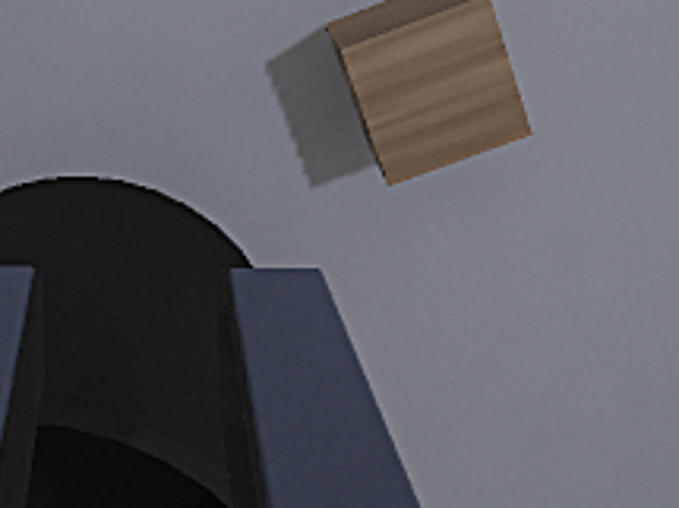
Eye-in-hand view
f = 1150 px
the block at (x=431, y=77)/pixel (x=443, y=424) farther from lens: Pixel (x=443, y=424)
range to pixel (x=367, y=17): 7.9 inches
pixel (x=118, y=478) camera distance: 9.1 inches
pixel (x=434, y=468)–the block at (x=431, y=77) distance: 3.6 inches
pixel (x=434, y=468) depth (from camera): 9.6 inches
